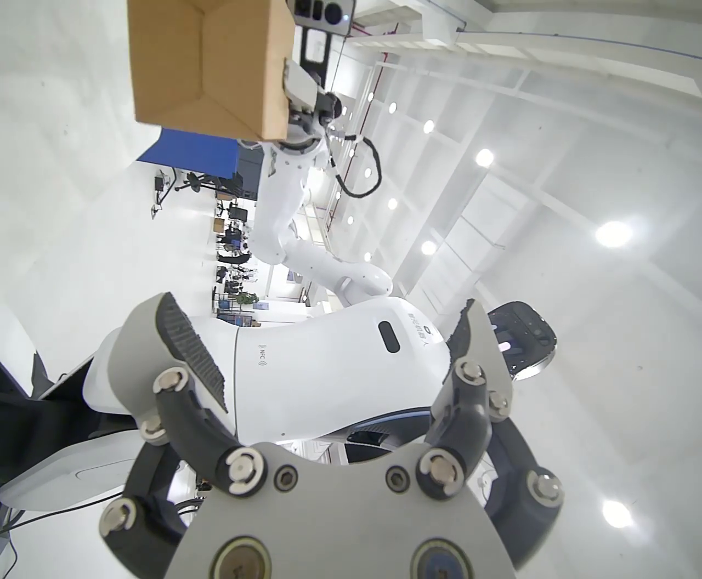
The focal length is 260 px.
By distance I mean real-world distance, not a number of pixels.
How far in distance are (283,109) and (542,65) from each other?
625.9 centimetres

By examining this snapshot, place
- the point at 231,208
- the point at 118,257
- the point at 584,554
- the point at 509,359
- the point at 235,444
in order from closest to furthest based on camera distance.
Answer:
1. the point at 235,444
2. the point at 509,359
3. the point at 118,257
4. the point at 584,554
5. the point at 231,208

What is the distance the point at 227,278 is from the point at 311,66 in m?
7.970

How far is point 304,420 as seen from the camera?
0.418 m

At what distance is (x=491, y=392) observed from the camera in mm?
84

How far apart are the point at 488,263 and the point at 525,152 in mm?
1937

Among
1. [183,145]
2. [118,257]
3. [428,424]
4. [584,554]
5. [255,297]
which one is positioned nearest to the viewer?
[428,424]

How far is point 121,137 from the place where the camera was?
0.372 metres

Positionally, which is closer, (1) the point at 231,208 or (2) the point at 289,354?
(2) the point at 289,354

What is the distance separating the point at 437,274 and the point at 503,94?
3.562 m

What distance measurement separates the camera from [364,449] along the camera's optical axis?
543mm

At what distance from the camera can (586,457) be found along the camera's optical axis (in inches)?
129.13

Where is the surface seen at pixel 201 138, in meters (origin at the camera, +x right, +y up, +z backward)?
(-0.578, 0.648, -1.044)

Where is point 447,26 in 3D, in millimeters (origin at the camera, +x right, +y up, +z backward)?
(2136, 5506, -4922)

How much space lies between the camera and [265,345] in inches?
17.32

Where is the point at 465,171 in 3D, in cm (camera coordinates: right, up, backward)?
(251.8, 253.9, -523.4)

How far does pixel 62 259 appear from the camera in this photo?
126.4 centimetres

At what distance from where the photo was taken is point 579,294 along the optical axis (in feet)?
11.701

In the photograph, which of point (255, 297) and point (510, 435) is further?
point (255, 297)

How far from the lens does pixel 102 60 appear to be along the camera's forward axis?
0.284 m

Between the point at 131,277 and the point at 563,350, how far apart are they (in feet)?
17.629

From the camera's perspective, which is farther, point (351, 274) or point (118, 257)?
point (118, 257)

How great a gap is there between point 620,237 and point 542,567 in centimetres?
492.6
